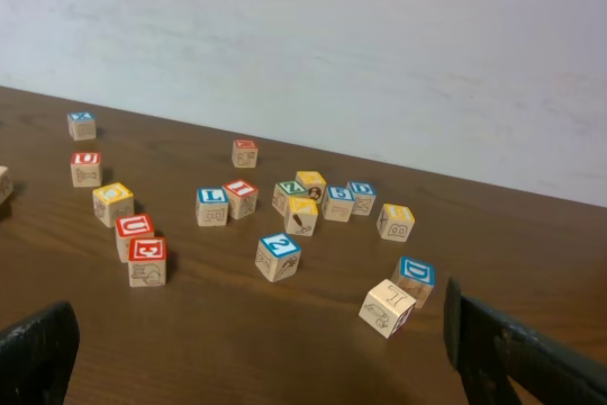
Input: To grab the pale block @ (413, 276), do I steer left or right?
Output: right
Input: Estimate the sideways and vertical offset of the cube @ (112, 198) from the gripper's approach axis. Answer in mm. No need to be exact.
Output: left by 146, down by 76
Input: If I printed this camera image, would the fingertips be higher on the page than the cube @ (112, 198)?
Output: no
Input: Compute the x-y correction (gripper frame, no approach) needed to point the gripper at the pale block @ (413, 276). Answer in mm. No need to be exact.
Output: right by 139, down by 127
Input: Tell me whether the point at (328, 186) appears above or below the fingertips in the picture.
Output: above
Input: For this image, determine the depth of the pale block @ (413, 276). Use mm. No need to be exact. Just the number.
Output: 329
